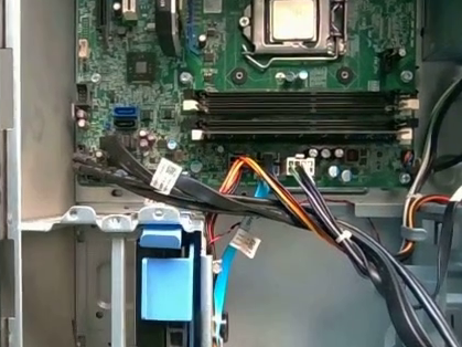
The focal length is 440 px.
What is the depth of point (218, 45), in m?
0.32
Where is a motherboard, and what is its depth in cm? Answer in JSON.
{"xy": [264, 63], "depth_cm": 31.4}
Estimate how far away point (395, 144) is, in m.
0.31
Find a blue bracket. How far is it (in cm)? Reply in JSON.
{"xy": [165, 285], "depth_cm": 18.3}
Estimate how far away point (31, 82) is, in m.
0.25
